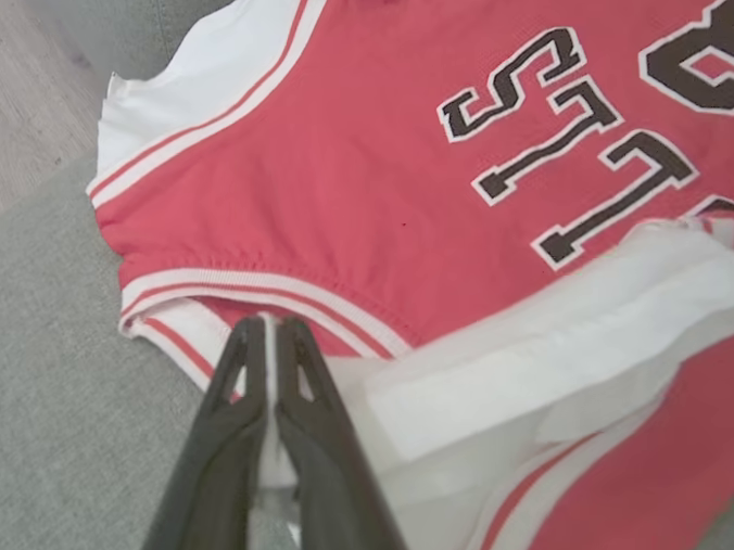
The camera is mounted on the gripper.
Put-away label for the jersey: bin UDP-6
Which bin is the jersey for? The jersey goes in bin UDP-6.
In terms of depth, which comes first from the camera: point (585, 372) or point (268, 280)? point (585, 372)
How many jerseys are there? There is one jersey.
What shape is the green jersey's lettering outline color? The jersey is red, not green.
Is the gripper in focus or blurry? Blurry
